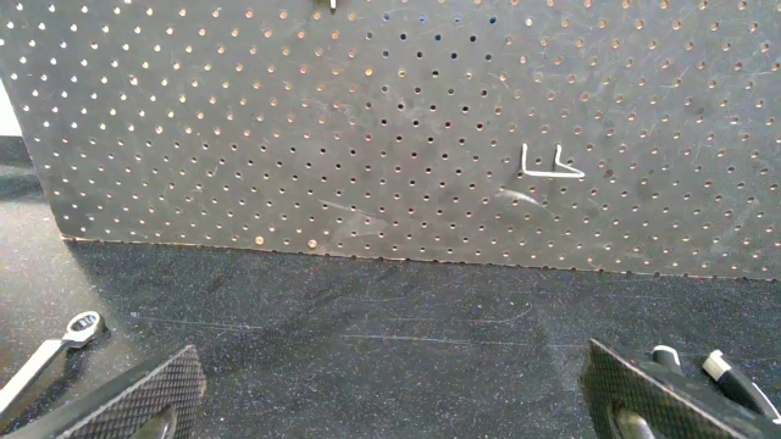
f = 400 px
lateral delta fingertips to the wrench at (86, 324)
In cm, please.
I'd say 23.9 centimeters left.

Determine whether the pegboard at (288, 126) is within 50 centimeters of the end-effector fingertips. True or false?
True

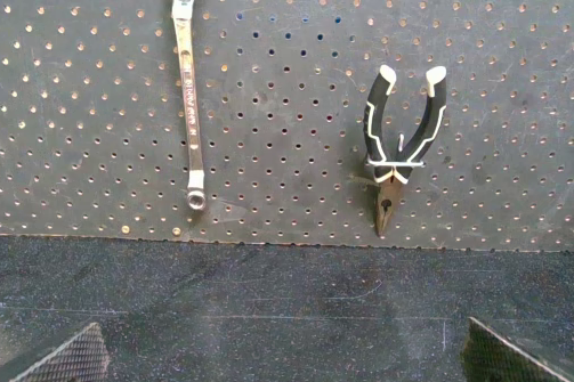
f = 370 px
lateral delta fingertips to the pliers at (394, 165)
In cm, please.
I'd say 8.4 centimeters right.

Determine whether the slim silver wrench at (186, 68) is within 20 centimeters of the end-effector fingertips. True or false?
False

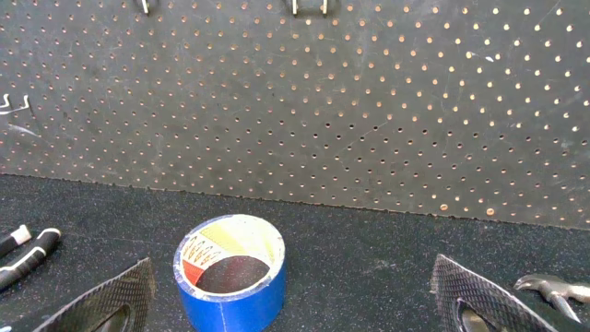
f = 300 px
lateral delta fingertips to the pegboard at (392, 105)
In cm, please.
I'd say 9.8 centimeters right.

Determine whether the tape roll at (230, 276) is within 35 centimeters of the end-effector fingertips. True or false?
True

